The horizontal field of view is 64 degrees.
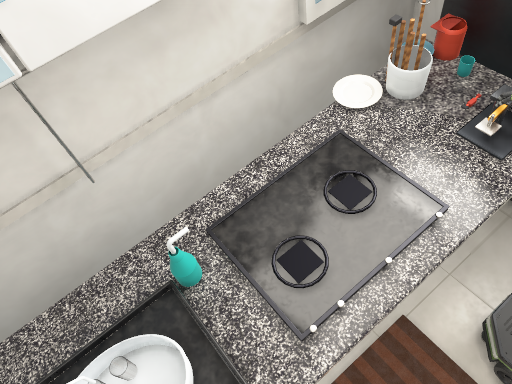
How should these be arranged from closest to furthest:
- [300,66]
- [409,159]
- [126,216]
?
[409,159]
[126,216]
[300,66]

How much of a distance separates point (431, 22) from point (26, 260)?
3.198 m

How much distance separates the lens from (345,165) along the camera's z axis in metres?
1.924

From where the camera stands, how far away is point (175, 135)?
2.384 meters

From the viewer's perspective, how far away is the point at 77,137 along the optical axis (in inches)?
78.16

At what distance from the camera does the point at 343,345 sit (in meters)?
1.493

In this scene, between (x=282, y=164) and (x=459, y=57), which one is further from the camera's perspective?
(x=459, y=57)

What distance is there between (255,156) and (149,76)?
45.52 inches

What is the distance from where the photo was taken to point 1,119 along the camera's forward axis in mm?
1708

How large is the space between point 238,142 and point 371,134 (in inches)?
40.55

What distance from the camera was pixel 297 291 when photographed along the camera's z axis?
1.614 m

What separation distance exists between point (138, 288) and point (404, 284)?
3.573 feet

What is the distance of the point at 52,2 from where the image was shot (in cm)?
129.2

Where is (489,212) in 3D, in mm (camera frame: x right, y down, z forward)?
(971, 85, 1702)

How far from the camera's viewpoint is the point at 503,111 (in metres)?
1.760

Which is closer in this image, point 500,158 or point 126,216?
point 500,158

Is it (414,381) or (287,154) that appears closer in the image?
(287,154)

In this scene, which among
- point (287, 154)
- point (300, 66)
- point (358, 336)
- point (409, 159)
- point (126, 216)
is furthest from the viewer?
point (300, 66)

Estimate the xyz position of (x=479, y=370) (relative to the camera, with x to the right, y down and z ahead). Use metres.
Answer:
(1.202, 0.960, 2.200)

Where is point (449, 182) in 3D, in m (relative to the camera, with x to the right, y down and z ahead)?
(0.856, -0.042, 1.810)

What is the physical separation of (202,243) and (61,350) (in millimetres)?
701

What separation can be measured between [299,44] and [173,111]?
939 mm

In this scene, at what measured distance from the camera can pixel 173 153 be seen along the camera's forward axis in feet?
8.078
